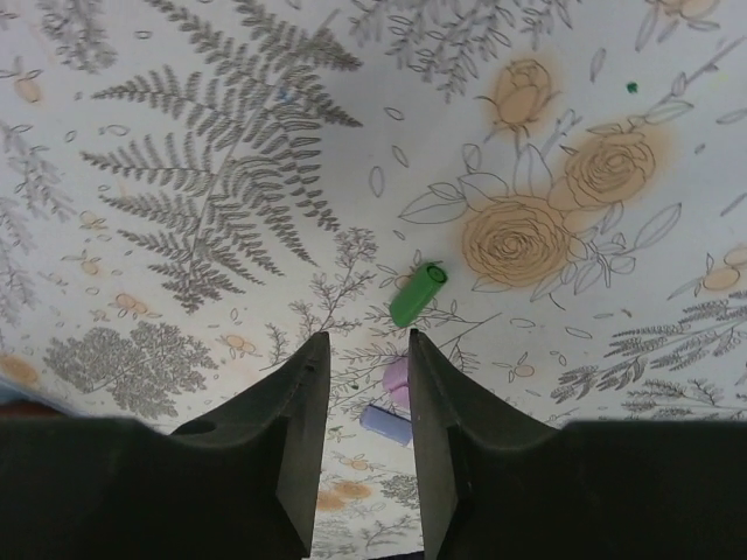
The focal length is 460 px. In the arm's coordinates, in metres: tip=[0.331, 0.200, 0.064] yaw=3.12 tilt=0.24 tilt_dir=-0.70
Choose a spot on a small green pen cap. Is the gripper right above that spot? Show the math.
Small green pen cap: at (428, 277)
Going straight down, the gripper lands at: (394, 250)
Offset right in the image ≈ 0.015 m
Offset up in the image ≈ -0.006 m
Image right, in the arm's axes = (cos(yaw), sin(yaw)) = (cos(3.12), sin(3.12)) = (-1.000, 0.022)
Image up, in the arm's axes = (-sin(yaw), cos(yaw)) = (-0.022, -1.000)
Move = offset right × image right + offset up × image up = 0.015 × (-1.000, 0.022) + (-0.006) × (-0.022, -1.000) = (-0.015, 0.006) m
New position = tip + move = (0.331, 0.200) + (-0.015, 0.006) = (0.316, 0.206) m
Length of the move = √((-0.015)² + 0.006²) = 0.016 m
Lined up (within 0.02 m)? 0.016 < 0.02, so yes
